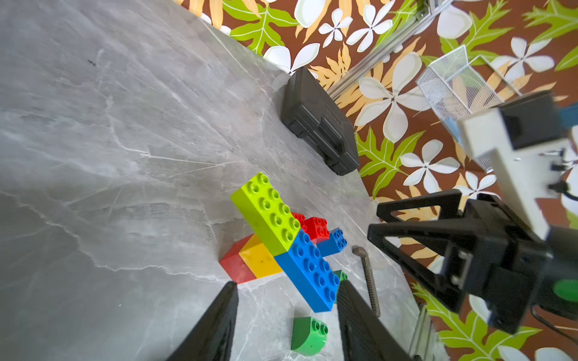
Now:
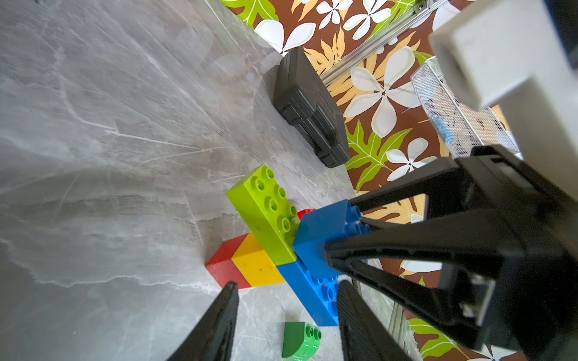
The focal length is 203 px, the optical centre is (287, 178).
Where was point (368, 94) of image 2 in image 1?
[377, 101]
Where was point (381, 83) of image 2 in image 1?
[390, 90]
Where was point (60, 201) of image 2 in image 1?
[110, 208]
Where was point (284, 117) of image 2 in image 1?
[292, 131]
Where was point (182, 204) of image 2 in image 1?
[199, 210]
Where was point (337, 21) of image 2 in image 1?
[339, 38]
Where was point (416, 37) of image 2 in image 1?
[421, 42]
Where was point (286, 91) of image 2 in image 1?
[291, 107]
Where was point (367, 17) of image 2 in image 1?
[369, 31]
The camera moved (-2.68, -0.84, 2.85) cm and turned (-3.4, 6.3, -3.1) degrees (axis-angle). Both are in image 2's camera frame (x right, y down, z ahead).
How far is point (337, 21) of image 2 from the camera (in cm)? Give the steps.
In image 1: (339, 38)
Lens distortion: small, but non-square pixels can throw off triangulation
Depth by eye ≈ 56.0 cm
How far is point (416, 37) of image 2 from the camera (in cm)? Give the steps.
In image 1: (421, 42)
Lens distortion: small, but non-square pixels can throw off triangulation
Depth by eye ≈ 61.6 cm
